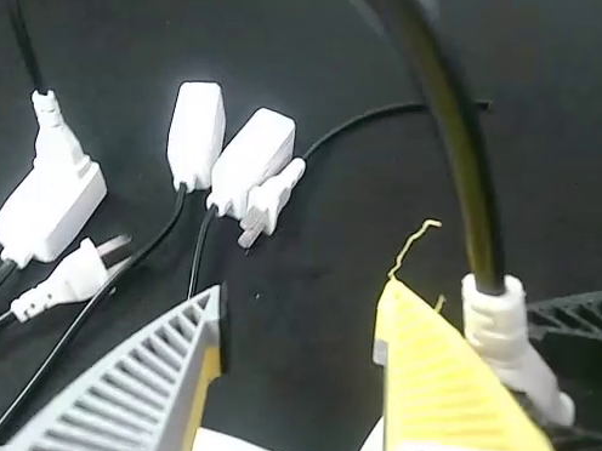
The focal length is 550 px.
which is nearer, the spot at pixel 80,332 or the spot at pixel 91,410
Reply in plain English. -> Checking the spot at pixel 80,332 against the spot at pixel 91,410, the one with less depth is the spot at pixel 91,410.
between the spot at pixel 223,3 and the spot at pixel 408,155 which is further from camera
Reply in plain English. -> Depth comparison of the spot at pixel 223,3 and the spot at pixel 408,155: the farther is the spot at pixel 223,3.
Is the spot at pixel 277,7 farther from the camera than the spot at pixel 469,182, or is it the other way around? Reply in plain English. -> Given the spot at pixel 277,7 and the spot at pixel 469,182, the farther one from the lens is the spot at pixel 277,7.
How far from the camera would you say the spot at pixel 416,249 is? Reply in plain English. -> The z-distance from the camera to the spot at pixel 416,249 is 10 inches.
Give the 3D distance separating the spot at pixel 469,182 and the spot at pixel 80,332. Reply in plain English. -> distance from the spot at pixel 469,182 to the spot at pixel 80,332 is roughly 7 inches
